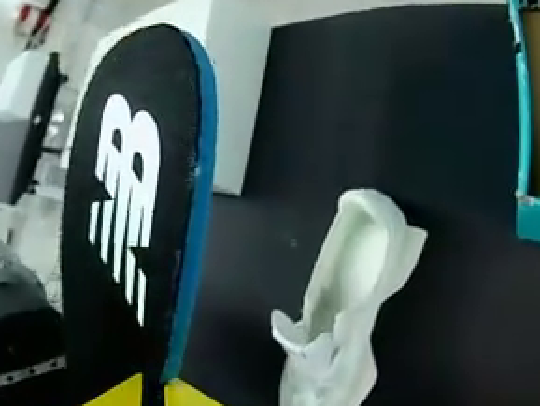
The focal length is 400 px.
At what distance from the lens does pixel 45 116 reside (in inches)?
56.84

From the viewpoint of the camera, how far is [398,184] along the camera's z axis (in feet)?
1.546

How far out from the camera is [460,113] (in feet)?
1.438

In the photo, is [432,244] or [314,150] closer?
[432,244]

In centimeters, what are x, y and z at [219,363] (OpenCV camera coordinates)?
(-6.8, 24.0, 55.9)

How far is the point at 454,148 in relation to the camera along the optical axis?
43.6cm

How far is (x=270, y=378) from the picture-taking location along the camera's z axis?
0.503 metres

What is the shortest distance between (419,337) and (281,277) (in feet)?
0.687

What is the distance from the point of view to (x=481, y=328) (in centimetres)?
37.1

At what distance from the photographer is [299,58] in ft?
1.990

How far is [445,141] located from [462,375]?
26.0cm

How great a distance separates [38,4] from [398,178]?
528.0cm

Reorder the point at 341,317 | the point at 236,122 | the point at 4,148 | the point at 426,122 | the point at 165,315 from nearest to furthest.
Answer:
the point at 165,315 < the point at 341,317 < the point at 426,122 < the point at 236,122 < the point at 4,148

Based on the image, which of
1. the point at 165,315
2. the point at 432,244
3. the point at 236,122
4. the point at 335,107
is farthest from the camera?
the point at 236,122

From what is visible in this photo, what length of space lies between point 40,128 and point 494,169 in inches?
62.67

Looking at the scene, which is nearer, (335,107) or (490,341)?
(490,341)

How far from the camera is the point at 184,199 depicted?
0.352 feet

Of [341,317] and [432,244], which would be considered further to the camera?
[432,244]

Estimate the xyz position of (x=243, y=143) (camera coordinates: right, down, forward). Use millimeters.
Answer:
(-39, -92, 612)

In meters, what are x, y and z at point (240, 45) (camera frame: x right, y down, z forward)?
(-0.036, -0.245, 0.588)

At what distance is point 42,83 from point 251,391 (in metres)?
1.532

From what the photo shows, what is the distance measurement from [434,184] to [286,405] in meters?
0.306

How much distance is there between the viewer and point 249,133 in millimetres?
622
